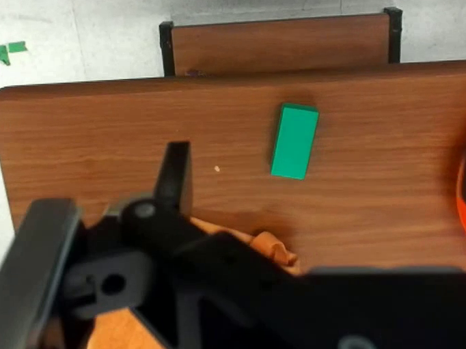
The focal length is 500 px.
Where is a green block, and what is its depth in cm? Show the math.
Location: (298, 120)
Endpoints: (276, 137), (311, 145)
Span in the image = sqrt((311 - 276)^2 + (145 - 137)^2) = 36 px
True span ≈ 3.1 cm
Distance = focal length * true span / span in the image = 500 * 3.1 / 36 = 43.1 cm
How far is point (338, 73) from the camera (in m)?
0.421
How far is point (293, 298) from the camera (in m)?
0.080
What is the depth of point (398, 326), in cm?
8.0
